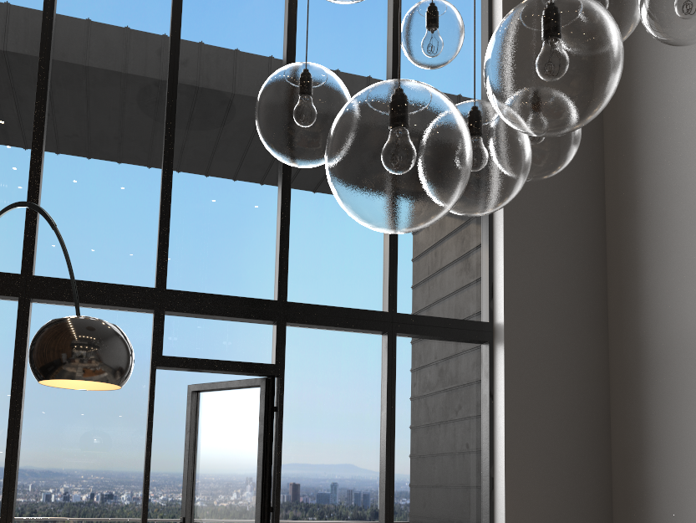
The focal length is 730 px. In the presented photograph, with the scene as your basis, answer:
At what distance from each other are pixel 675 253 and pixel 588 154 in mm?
1312

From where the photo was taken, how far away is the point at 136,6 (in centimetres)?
570

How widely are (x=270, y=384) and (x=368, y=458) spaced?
918 mm

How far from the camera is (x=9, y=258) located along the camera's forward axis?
16.1 feet

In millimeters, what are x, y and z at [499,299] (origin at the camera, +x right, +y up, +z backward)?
(1182, -305, -5774)

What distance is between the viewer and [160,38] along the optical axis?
5.69 m

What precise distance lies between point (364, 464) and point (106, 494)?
1.84m

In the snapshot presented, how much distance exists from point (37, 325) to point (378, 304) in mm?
2442

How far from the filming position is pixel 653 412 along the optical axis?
17.4 feet

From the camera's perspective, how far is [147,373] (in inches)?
195

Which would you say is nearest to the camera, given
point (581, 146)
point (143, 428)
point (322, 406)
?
point (143, 428)

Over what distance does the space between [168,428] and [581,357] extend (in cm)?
1752

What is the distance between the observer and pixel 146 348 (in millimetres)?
5003

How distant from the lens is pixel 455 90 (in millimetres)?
6422

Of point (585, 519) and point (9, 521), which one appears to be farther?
point (585, 519)

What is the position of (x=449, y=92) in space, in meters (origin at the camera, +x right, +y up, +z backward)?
(0.84, 1.36, -6.40)

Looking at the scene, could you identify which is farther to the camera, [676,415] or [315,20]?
[315,20]

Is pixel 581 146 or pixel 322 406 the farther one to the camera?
pixel 581 146

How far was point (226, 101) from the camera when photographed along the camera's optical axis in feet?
18.8

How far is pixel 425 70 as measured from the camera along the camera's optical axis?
637 cm

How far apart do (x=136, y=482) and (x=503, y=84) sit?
164 inches

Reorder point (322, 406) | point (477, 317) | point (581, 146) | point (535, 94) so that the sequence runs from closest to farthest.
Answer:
point (535, 94) → point (322, 406) → point (477, 317) → point (581, 146)

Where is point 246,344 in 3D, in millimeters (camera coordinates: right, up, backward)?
(-728, -592, -5237)
